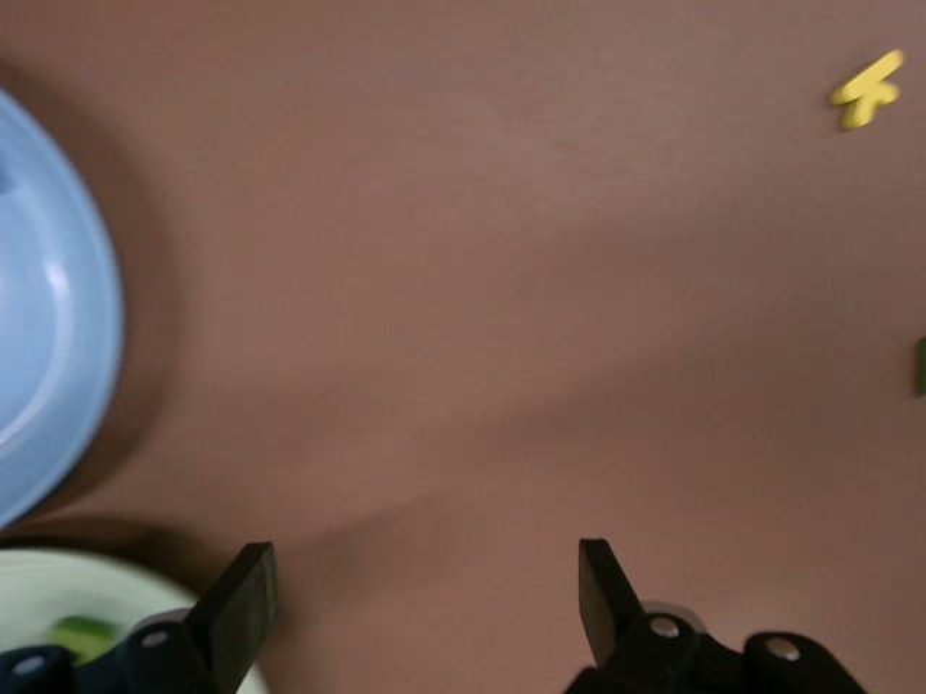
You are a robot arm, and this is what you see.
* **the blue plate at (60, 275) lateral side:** Left.
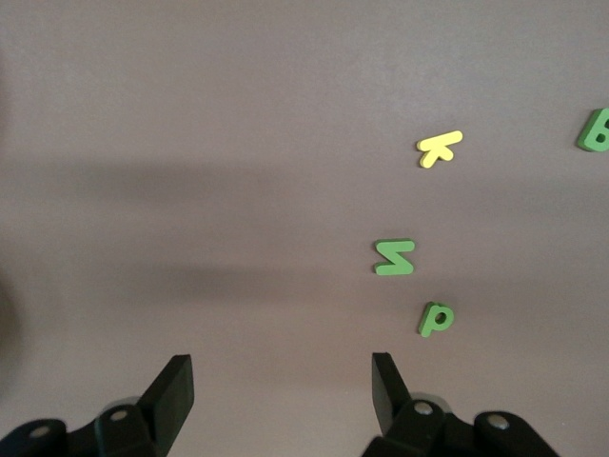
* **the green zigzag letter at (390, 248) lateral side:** Right.
